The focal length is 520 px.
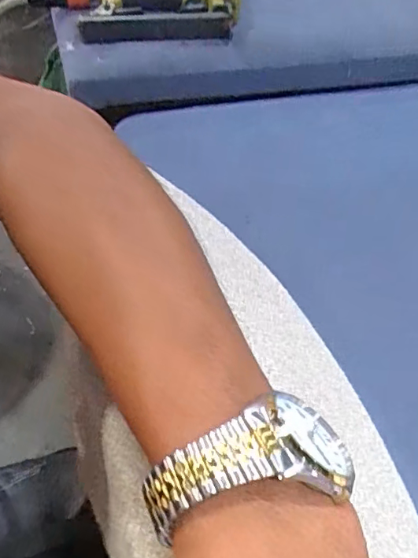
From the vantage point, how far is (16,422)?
3.760 feet

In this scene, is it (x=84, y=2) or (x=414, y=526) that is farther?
(x=84, y=2)

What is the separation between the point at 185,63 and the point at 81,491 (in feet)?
1.662

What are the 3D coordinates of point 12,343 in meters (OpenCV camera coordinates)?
(-0.481, 0.159, 1.253)

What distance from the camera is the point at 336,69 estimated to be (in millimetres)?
676

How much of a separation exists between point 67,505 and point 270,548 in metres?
0.448

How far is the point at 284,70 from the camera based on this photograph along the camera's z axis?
0.659m

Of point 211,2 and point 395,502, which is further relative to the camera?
point 211,2

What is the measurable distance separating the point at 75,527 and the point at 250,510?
455 mm

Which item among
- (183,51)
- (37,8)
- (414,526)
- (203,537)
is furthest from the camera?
(37,8)

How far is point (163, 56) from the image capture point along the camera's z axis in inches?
25.51

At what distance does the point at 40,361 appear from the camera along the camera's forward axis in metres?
1.220

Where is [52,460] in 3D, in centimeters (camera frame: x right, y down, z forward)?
(-17.7, 20.6, 56.8)

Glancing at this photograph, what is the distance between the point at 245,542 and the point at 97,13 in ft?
2.256

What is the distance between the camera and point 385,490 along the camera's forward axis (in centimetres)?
31.0

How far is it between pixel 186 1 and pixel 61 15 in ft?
0.537

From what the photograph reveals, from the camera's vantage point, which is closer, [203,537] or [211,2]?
[203,537]

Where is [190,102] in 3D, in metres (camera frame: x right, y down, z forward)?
(-0.024, -0.213, 0.656)

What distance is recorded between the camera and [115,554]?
0.802ft

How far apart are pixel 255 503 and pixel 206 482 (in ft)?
0.048

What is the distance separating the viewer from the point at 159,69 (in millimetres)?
657

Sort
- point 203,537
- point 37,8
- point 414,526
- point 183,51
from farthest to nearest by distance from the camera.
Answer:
point 37,8
point 183,51
point 414,526
point 203,537

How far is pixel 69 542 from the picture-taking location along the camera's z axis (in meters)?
0.515
